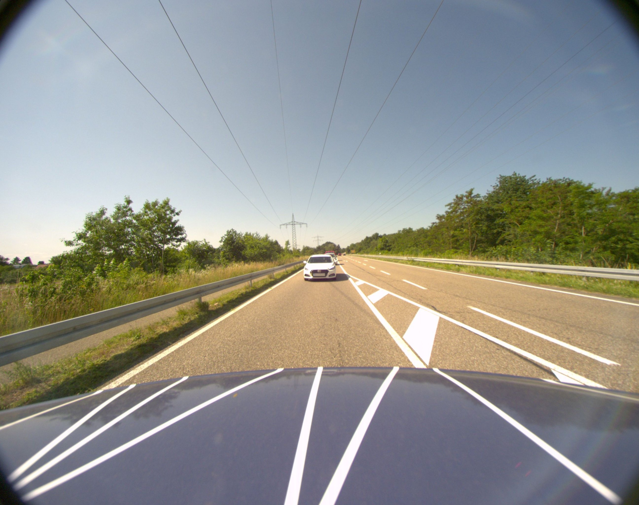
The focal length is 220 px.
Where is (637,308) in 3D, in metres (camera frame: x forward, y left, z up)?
(5.71, -8.05, -1.35)

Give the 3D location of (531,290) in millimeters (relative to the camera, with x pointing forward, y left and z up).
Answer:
(8441, -7940, -1321)

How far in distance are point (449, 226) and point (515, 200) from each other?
10134 mm

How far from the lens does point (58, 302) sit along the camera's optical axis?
6.21 metres

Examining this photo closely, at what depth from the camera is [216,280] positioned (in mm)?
12901

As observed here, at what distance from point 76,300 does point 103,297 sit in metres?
0.66

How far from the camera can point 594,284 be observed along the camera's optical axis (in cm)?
839

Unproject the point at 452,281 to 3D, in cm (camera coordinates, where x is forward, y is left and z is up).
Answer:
(1142, -671, -135)

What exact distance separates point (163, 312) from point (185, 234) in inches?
753

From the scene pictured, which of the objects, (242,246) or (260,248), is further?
(260,248)

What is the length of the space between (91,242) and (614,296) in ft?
86.5

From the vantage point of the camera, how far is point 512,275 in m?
10.9

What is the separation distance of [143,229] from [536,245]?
31380 millimetres

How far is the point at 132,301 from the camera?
7940mm

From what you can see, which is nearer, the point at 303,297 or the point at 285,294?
the point at 303,297

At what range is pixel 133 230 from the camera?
17774 mm

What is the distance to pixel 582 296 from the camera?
7168mm

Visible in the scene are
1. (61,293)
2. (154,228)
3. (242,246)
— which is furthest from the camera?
(242,246)

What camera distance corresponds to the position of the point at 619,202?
13771 millimetres

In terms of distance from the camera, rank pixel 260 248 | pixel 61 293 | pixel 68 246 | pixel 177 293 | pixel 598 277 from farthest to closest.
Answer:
pixel 260 248, pixel 68 246, pixel 177 293, pixel 598 277, pixel 61 293

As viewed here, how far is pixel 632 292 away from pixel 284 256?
120 ft

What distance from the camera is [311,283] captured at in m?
12.4

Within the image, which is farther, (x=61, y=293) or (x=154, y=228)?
(x=154, y=228)
